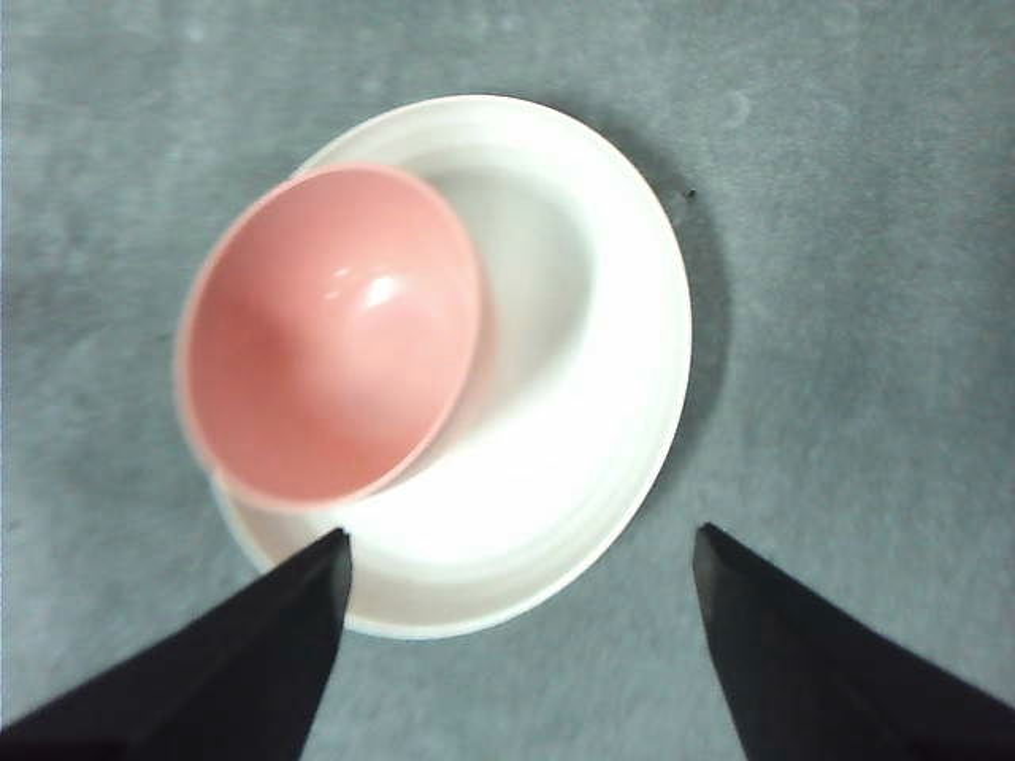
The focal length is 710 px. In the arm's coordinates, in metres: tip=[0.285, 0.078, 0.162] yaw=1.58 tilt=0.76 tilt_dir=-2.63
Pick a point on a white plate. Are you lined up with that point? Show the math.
White plate: at (544, 463)
Going straight down, the gripper lands at: (686, 566)
Offset right in the picture: about -0.047 m
Offset up in the picture: about 0.035 m
Picture right, in the arm's axes = (cos(yaw), sin(yaw)) = (cos(1.58), sin(1.58)) = (-0.009, 1.000)
Picture up, in the arm's axes = (-sin(yaw), cos(yaw)) = (-1.000, -0.009)
Move = offset right * picture right + offset up * picture up = -0.047 * (-0.009, 1.000) + 0.035 * (-1.000, -0.009) = (-0.035, -0.047) m
New position = tip + move = (0.285, 0.078) + (-0.035, -0.047) = (0.250, 0.031) m
Length of the move = sqrt((-0.035)^2 + (-0.047)^2) = 0.059 m
Lined up (within 0.02 m)? 0.059 >= 0.02, so no
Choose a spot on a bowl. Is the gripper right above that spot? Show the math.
Bowl: at (329, 325)
Going straight down, the gripper lands at: (686, 566)
Offset right in the picture: about -0.140 m
Offset up in the picture: about 0.097 m
Picture right, in the arm's axes = (cos(yaw), sin(yaw)) = (cos(1.58), sin(1.58)) = (-0.009, 1.000)
Picture up, in the arm's axes = (-sin(yaw), cos(yaw)) = (-1.000, -0.009)
Move = offset right * picture right + offset up * picture up = -0.140 * (-0.009, 1.000) + 0.097 * (-1.000, -0.009) = (-0.096, -0.141) m
New position = tip + move = (0.285, 0.078) + (-0.096, -0.141) = (0.189, -0.063) m
Length of the move = sqrt((-0.096)^2 + (-0.141)^2) = 0.171 m
Lined up (within 0.02 m)? 0.171 >= 0.02, so no
